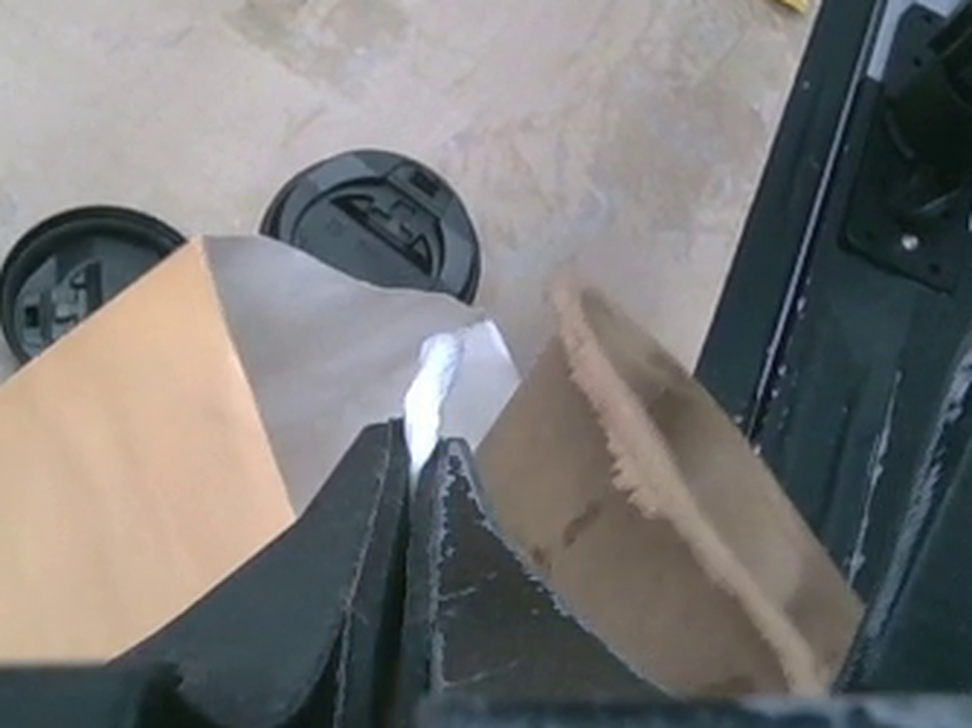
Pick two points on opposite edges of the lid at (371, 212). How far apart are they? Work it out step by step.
True size ≈ 8.0 cm
Edges: (299, 178), (480, 265)
Apparent size = √((480 - 299)² + (265 - 178)²) = 201 px
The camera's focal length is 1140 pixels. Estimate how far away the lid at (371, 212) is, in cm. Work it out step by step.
Distance = focal length · true size / apparent size = 1140 · 8.0 / 201 = 45.4 cm
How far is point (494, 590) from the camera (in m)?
0.093
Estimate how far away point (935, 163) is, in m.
0.650
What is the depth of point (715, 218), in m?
0.619
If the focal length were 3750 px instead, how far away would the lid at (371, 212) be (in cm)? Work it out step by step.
Distance = focal length · true size / apparent size = 3750 · 8.0 / 201 = 149.3 cm
